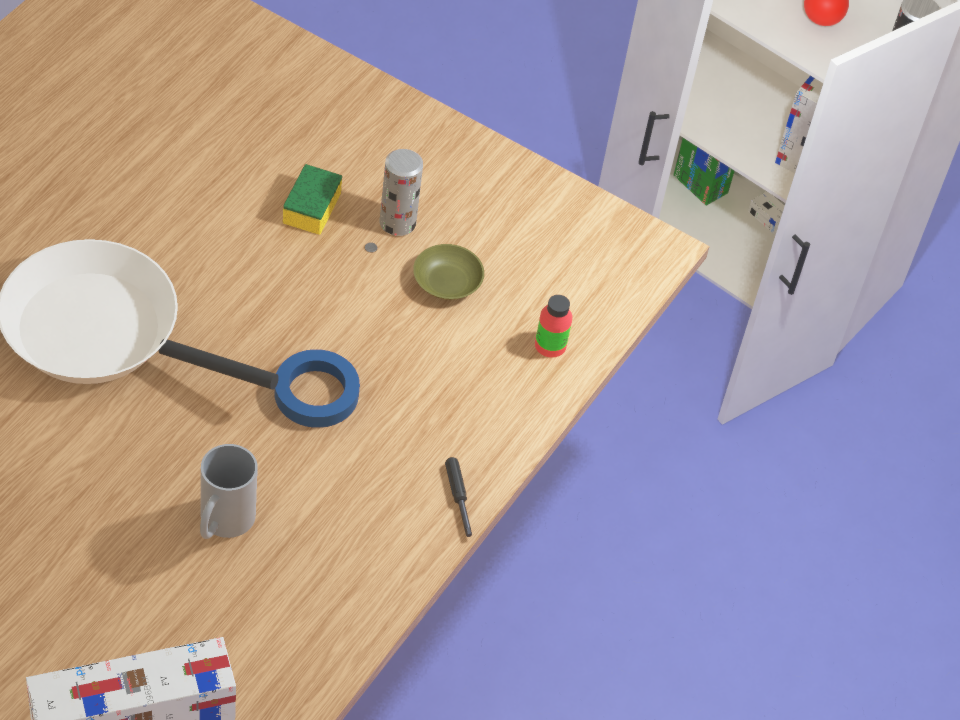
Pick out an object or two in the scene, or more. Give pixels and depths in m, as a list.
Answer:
- bowl (448, 271): 3.129 m
- can (401, 192): 3.087 m

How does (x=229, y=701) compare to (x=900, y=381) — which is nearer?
(x=229, y=701)

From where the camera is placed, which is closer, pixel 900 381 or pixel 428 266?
pixel 428 266

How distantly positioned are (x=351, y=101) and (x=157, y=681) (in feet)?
3.676

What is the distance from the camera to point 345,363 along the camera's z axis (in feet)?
9.795

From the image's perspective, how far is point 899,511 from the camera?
3899 mm

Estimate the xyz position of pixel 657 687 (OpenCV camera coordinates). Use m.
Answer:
(0.292, 0.539, 3.631)

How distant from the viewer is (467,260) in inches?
123.33

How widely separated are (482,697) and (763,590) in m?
0.537

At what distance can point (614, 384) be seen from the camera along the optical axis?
13.151 feet

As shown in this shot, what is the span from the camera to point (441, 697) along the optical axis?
357.9 centimetres

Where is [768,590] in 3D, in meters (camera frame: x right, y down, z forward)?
(0.493, 0.394, 3.769)

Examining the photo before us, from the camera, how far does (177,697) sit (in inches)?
98.45

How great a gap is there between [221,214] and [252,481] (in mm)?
547

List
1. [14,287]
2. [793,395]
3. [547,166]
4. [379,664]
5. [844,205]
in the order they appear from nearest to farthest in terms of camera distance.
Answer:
[379,664], [14,287], [547,166], [844,205], [793,395]

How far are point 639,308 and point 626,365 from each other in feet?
2.999

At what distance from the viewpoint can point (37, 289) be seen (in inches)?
119.35

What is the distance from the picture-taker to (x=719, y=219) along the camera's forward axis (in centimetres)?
427.2
